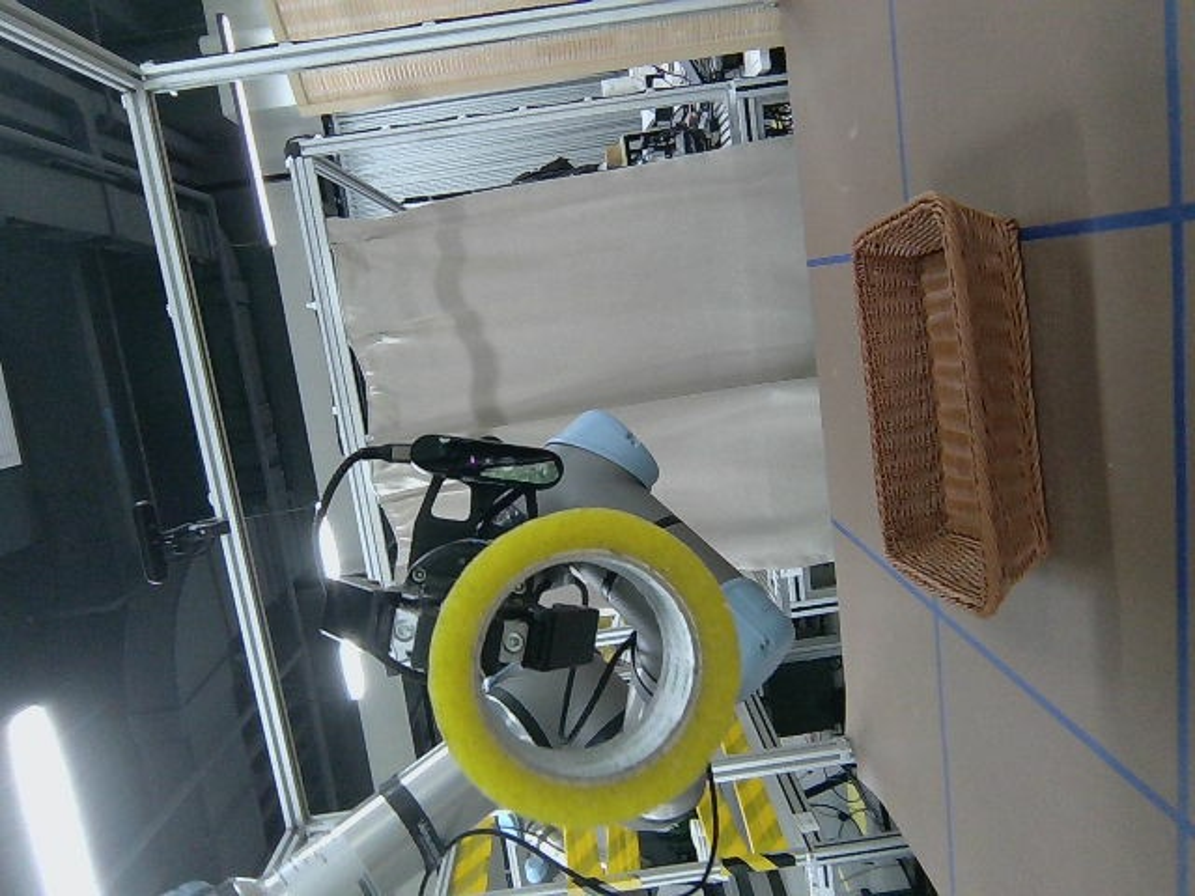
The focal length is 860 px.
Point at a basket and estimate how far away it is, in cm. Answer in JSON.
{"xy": [968, 290], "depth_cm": 64.8}
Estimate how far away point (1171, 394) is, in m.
0.528
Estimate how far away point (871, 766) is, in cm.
129.4
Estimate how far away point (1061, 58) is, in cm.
59.3
